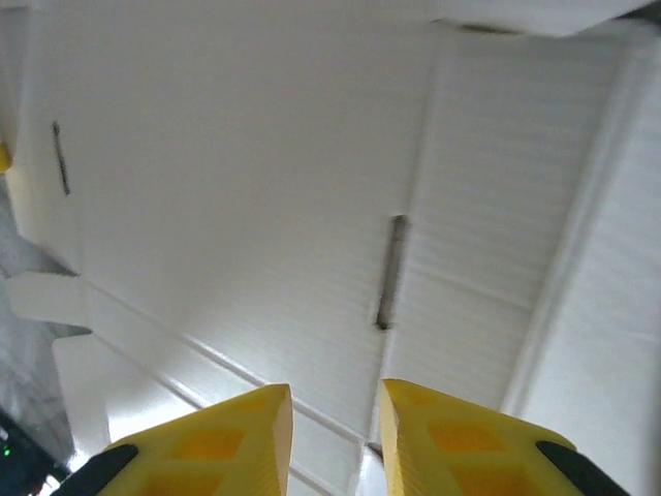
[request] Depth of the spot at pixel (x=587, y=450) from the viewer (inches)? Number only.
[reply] 4.3
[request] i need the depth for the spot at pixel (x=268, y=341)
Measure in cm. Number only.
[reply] 16.9
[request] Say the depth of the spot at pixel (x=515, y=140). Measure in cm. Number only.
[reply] 9.8
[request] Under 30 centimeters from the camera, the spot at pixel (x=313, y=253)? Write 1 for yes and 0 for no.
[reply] 1
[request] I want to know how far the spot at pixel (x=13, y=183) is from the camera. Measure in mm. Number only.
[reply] 264
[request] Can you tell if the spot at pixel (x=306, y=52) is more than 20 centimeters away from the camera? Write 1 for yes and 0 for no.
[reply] 0
